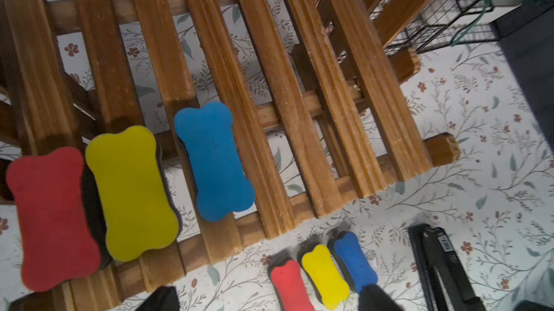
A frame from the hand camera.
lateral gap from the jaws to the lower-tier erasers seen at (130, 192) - Left by 7.7 cm
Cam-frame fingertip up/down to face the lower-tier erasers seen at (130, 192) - Up
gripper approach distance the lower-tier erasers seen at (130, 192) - 5.4 cm
